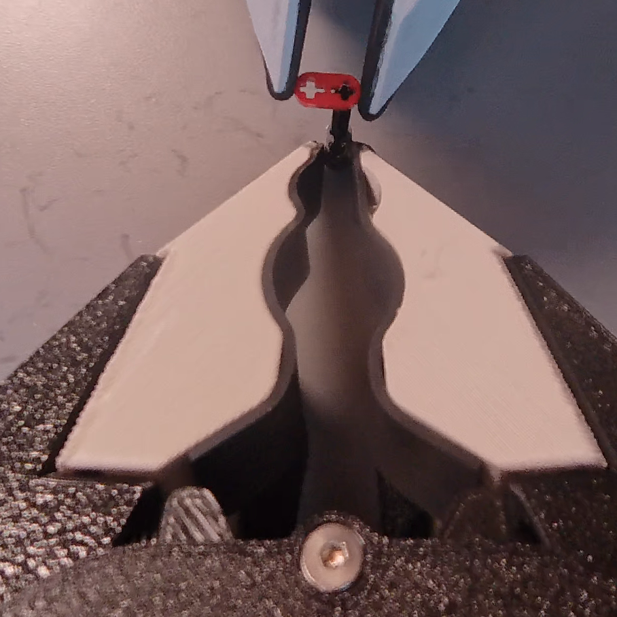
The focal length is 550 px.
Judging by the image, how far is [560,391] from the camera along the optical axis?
0.074 m

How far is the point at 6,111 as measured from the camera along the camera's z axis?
153 mm

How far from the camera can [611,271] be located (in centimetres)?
15.0

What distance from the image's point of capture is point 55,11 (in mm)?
155

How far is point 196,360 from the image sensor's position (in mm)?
81

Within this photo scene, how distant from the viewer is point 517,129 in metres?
0.152

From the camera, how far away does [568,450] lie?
0.068 metres

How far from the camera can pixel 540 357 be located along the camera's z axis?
7.8cm
